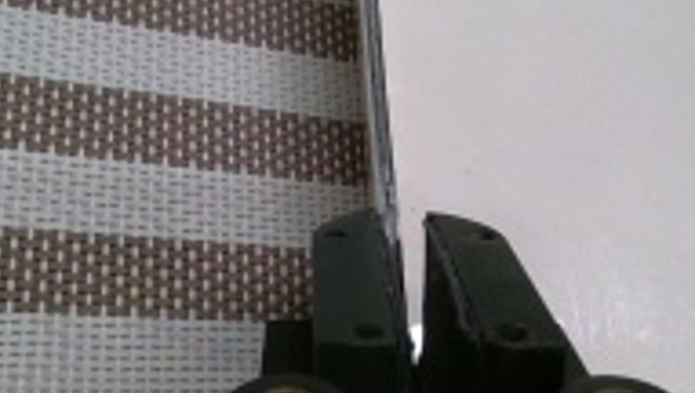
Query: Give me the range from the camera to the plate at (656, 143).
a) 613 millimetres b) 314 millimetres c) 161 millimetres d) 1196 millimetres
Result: c)
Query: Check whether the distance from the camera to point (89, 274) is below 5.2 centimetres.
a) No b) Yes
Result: a)
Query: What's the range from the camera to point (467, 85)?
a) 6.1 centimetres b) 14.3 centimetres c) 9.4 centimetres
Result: b)
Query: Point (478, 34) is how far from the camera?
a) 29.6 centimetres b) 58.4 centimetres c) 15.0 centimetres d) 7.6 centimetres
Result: c)
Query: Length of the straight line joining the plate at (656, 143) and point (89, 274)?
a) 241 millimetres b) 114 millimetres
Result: b)
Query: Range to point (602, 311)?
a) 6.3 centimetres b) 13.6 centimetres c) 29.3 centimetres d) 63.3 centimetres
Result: b)
